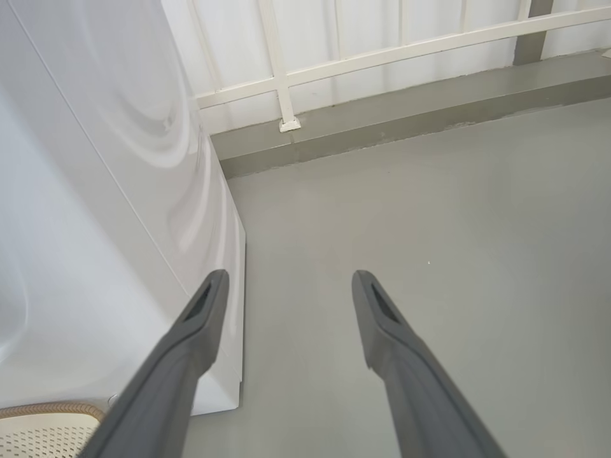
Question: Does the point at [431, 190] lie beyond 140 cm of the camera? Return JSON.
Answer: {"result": false}

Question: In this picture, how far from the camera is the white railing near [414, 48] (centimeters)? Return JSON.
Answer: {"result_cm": 96}

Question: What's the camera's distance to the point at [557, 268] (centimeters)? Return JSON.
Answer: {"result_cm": 55}

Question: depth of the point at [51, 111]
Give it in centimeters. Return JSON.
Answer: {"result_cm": 19}

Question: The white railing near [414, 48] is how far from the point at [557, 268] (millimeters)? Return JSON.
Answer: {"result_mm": 748}

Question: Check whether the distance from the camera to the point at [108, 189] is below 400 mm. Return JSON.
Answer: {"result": true}

